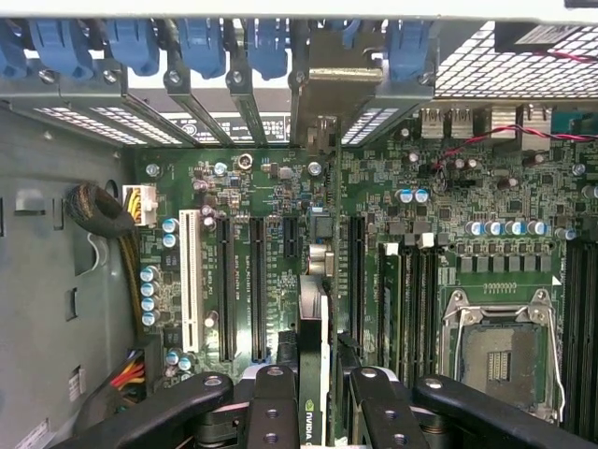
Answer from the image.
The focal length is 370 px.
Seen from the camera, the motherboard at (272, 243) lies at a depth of 232 mm.
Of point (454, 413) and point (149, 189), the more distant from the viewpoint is point (149, 189).
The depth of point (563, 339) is 241 mm.
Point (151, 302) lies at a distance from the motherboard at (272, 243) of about 82 mm.
